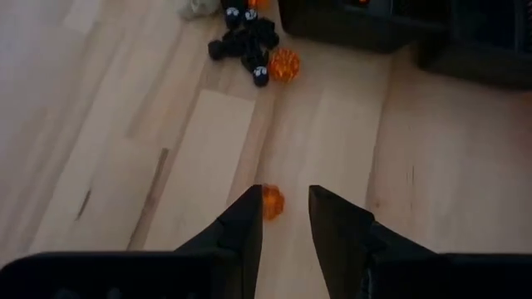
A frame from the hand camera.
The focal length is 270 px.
<question>How big is the gap between the gripper tips and the small translucent orange trinket at <272, 195>, in mm?</question>
<answer>76</answer>
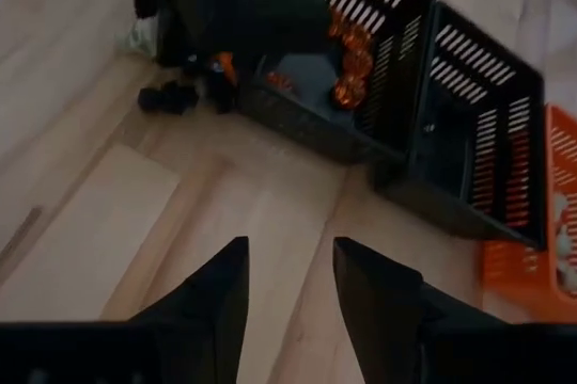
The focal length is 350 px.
<question>How big is the gap between the gripper tips and the orange basket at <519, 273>, in mm?</question>
<answer>202</answer>
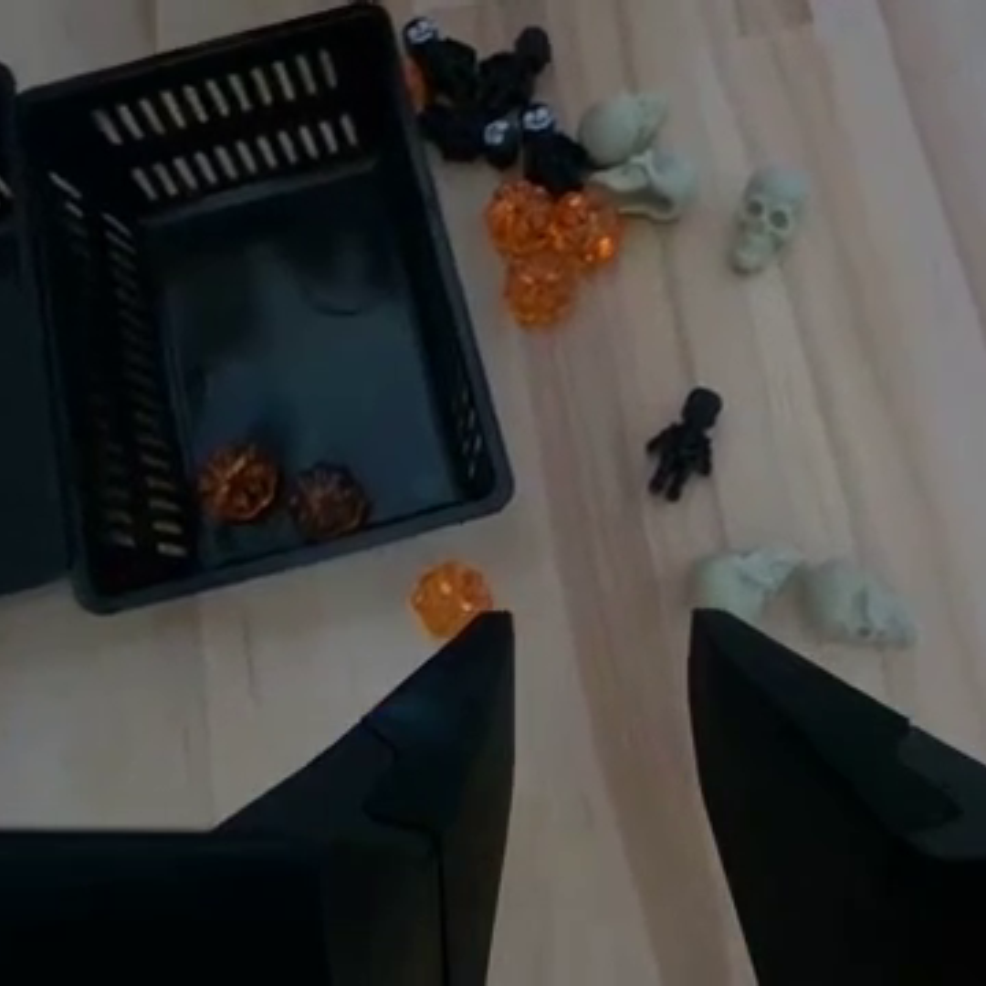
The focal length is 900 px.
<question>How big is the gap between the gripper tips and the skull at <773, 201>, in mm?</question>
<answer>215</answer>
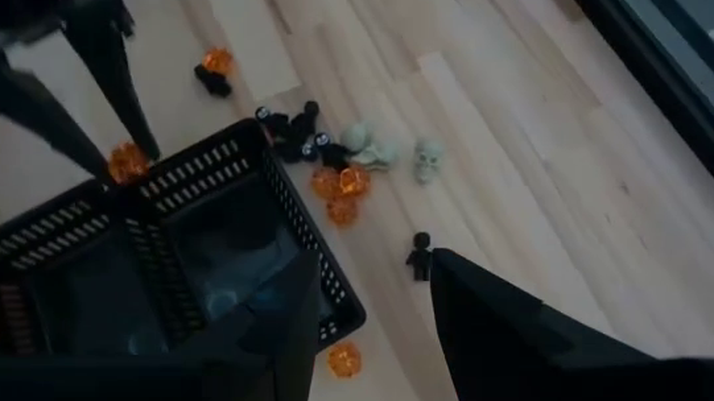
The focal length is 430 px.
<question>How big is the gap between the gripper tips and the small skull at <429, 151>, in mm?</question>
<answer>230</answer>
